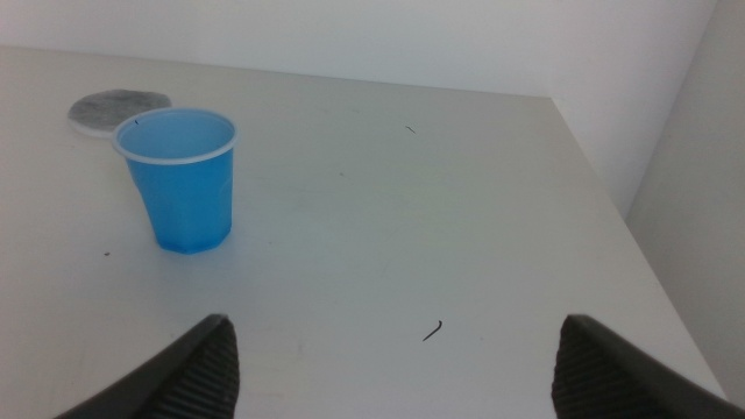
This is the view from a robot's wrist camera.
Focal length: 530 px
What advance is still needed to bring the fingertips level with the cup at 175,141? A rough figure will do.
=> Something like 238mm.
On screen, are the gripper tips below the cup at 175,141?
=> Yes.
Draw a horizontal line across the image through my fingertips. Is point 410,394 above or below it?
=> Point 410,394 appears below the fingertips in the image.
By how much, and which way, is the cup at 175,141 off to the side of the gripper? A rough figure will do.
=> Best guess: 137mm to the left.
